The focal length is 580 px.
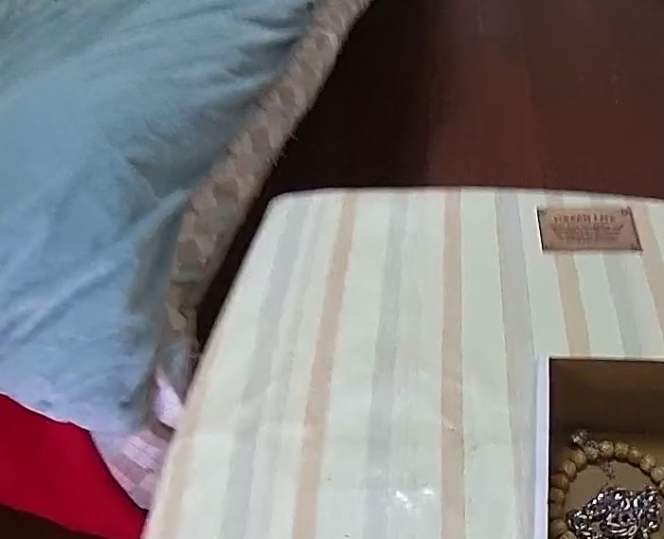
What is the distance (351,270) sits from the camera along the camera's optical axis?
42.6 centimetres

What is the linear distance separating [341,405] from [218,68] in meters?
0.35

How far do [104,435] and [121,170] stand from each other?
211mm

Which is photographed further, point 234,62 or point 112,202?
point 234,62

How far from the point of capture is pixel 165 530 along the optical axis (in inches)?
12.41

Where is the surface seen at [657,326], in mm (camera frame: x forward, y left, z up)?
(332, -208, -30)

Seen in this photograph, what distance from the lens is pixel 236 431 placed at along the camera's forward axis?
1.155ft

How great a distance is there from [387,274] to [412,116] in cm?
109.9

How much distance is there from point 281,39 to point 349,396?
0.47 metres

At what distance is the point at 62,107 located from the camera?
0.43 metres

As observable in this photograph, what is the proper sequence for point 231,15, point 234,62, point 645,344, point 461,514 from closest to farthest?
point 461,514 → point 645,344 → point 234,62 → point 231,15

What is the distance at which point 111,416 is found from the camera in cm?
40.1

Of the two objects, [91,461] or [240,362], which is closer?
[240,362]

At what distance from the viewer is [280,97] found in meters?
0.68

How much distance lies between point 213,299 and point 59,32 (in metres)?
0.54

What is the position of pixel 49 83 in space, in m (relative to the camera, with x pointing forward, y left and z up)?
(0.457, 0.255, 0.175)

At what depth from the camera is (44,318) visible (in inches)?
14.39

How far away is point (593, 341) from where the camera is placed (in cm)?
33.5

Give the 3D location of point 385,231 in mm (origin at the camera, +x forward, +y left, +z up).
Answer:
(447, -41, 29)

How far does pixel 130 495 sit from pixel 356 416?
29.5 cm

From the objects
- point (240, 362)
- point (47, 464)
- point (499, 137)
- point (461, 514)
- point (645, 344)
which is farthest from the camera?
point (499, 137)

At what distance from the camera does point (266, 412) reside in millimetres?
356

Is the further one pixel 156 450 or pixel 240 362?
pixel 156 450
